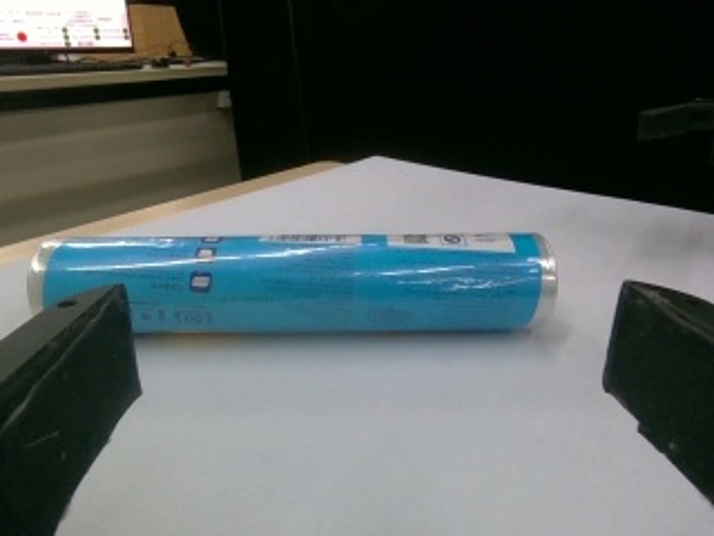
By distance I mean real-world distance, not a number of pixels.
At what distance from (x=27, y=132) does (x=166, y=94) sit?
0.43 meters

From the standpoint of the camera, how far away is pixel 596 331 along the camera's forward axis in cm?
32.5

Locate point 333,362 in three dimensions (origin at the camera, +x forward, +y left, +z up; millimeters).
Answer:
(280, 14, -55)

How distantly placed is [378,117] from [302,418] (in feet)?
3.37

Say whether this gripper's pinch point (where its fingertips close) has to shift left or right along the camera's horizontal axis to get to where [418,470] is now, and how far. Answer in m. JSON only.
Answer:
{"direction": "right", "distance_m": 0.026}

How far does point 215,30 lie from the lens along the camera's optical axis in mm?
1753

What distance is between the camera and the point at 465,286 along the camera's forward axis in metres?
0.28

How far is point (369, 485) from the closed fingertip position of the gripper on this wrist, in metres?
0.13

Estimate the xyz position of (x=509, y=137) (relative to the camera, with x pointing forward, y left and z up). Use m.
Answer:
(0.965, -0.295, 0.254)

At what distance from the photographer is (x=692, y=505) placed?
0.689 feet

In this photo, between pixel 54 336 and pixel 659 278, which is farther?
pixel 659 278

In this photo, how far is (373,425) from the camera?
0.24 m

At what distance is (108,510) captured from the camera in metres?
0.19

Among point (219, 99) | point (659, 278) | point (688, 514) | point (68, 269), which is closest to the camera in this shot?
point (688, 514)

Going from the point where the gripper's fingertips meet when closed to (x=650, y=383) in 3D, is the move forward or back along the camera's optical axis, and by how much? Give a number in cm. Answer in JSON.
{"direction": "back", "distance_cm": 3.7}

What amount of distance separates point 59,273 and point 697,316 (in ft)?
0.97

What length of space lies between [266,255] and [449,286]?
0.11 meters

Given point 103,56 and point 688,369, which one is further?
point 103,56

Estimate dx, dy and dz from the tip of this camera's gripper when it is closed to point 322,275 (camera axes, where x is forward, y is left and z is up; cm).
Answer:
(16.1, 2.1, 0.3)

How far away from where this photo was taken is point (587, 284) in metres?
0.38

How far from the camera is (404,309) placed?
0.920ft

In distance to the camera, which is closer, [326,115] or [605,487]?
[605,487]

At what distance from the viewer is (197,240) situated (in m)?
0.29

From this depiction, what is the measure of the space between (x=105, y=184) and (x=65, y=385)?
5.590ft

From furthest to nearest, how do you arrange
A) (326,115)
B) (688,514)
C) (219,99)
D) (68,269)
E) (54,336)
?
(219,99)
(326,115)
(68,269)
(688,514)
(54,336)

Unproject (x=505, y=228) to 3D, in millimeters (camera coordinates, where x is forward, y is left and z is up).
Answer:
(479, -142, 38)

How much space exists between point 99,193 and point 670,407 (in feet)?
5.70
